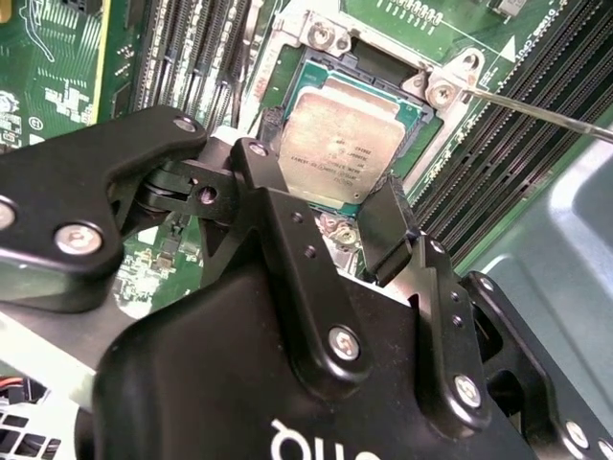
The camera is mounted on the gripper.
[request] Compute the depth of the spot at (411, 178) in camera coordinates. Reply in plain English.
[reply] It's about 0.158m away.
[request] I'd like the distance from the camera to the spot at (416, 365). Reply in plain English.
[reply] Roughly 0.082m from the viewpoint.
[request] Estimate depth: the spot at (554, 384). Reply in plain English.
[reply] Roughly 0.094m from the viewpoint.
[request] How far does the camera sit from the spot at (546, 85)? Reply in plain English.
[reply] Around 0.133m.
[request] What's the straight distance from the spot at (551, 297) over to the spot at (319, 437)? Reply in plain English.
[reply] ~0.125m
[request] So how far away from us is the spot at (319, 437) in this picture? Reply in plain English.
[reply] Its depth is about 0.059m.
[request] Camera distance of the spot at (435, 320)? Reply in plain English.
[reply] Estimated at 0.090m.
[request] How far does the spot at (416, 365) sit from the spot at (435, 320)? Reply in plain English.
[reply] Roughly 0.013m.
